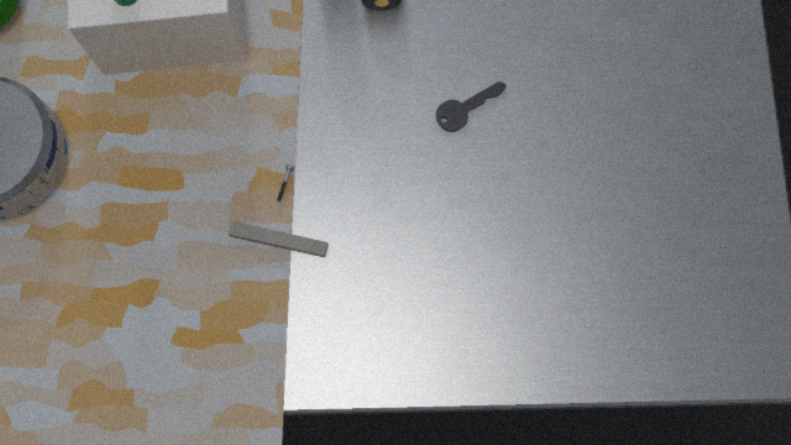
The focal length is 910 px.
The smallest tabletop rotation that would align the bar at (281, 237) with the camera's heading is 75°.
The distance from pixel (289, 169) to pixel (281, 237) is 4.5 cm.
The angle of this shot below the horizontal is 75°.
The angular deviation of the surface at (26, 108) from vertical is 89°.
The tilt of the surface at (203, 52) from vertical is 0°.
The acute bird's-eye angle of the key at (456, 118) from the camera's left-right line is 31°.
